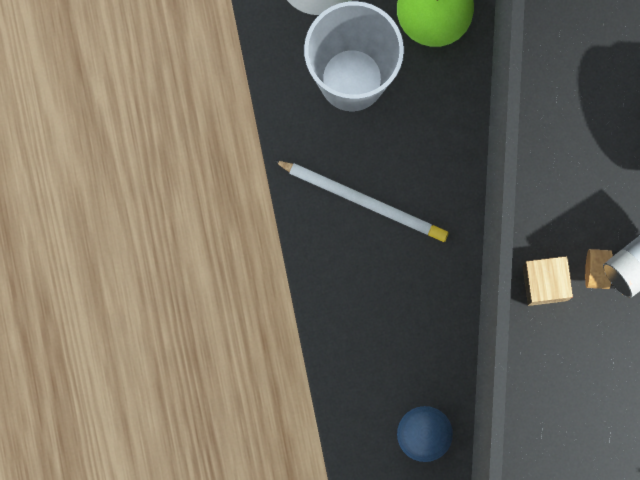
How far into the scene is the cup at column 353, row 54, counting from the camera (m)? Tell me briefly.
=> Around 1.60 m.
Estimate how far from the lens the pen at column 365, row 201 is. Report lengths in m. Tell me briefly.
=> Around 1.58 m.
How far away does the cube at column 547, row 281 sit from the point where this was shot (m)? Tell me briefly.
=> Roughly 1.54 m.
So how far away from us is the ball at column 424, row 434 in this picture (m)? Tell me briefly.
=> 1.52 m or so.
